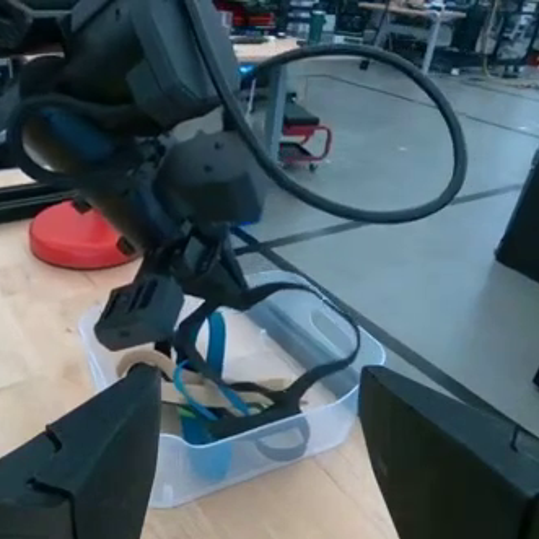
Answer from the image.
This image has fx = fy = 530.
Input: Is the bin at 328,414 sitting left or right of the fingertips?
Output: Right.
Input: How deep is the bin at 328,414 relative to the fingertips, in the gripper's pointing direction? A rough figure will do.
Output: Roughly 22 cm.
